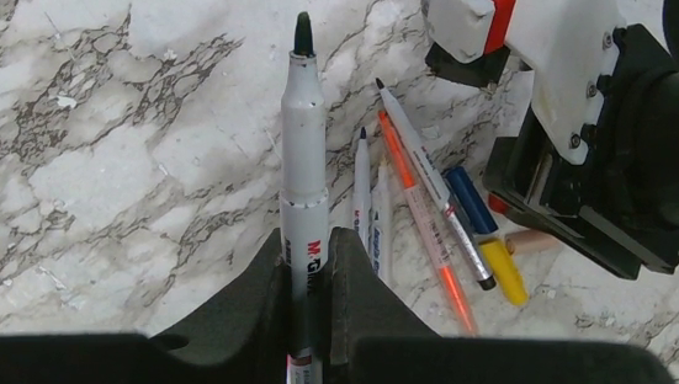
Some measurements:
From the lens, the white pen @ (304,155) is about 9.9 centimeters away.
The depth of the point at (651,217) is 19.4 centimeters.
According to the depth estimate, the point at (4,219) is 25.6 centimeters from the camera.
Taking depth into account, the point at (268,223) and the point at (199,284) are 4.7 centimeters apart.
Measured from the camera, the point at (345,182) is 29.4 centimeters away.
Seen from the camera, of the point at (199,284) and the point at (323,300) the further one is the point at (199,284).
